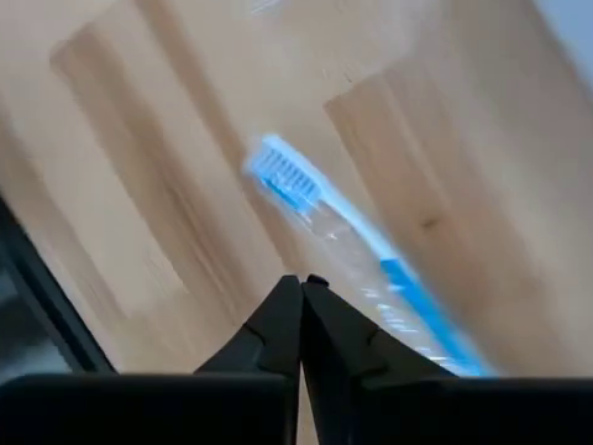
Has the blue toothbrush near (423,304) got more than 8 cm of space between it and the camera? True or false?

True.

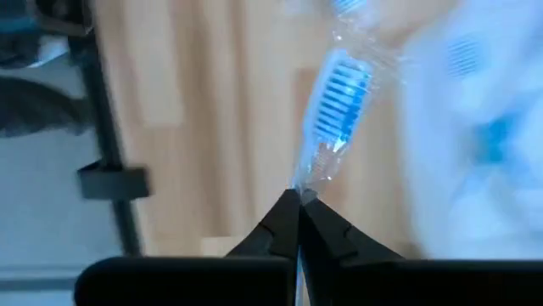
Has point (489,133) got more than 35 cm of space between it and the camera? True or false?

False.

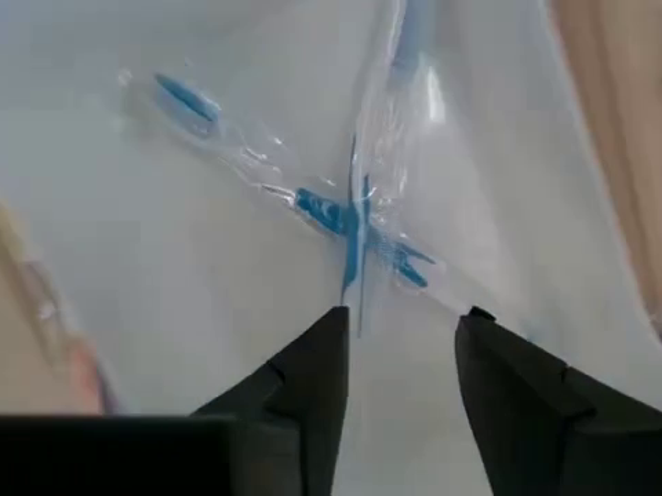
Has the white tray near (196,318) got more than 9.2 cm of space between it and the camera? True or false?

True.

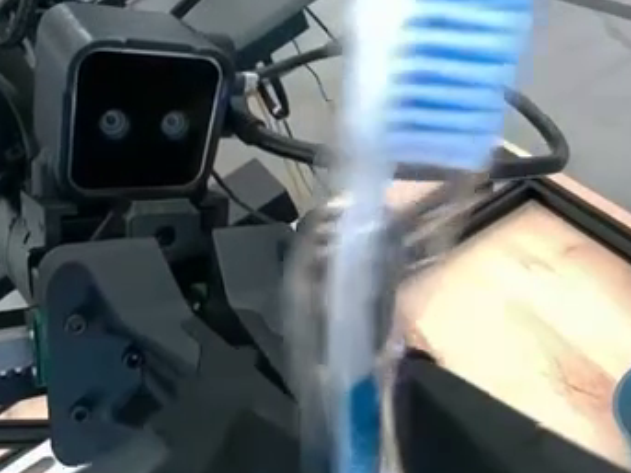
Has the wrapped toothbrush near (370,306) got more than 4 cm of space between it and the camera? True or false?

True.

